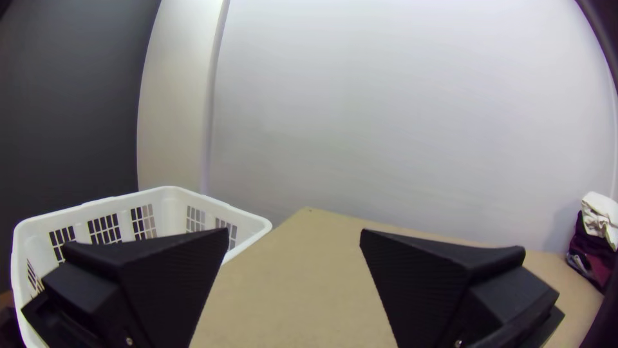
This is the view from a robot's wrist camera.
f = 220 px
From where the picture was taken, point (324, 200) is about 64.6 cm away.
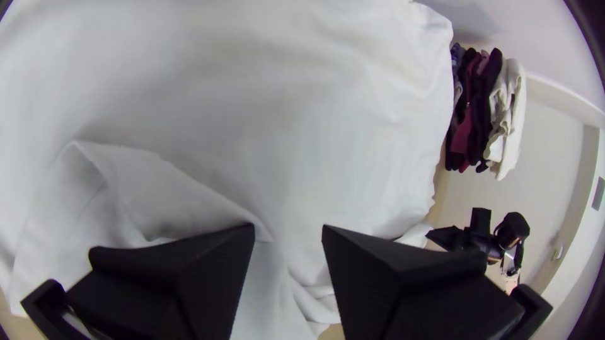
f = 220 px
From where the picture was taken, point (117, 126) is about 7.7 cm away.
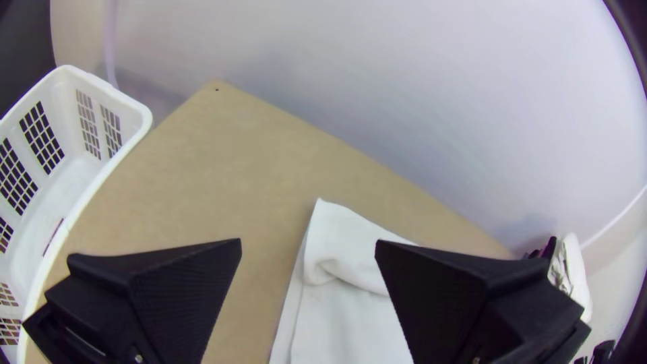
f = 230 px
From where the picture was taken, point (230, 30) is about 34.6 cm away.
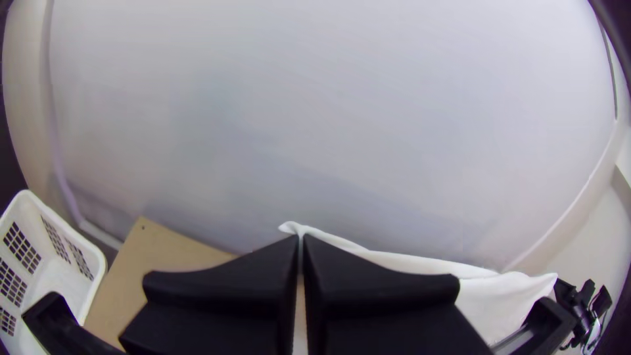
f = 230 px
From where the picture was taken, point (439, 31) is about 22.7 cm away.
